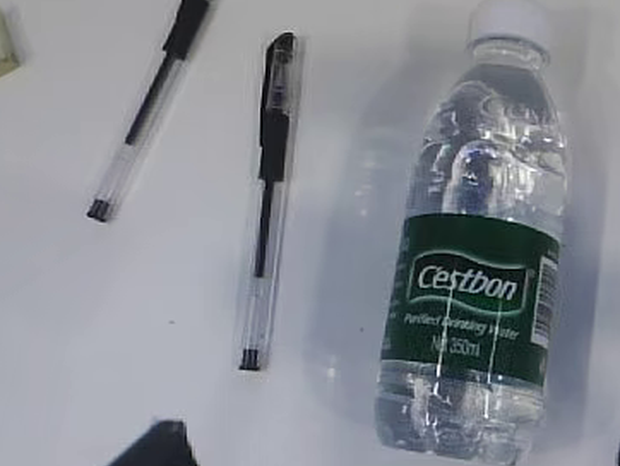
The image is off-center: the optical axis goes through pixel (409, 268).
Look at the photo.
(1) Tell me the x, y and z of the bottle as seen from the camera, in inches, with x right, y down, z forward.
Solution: 0.9, 0.1, 11.2
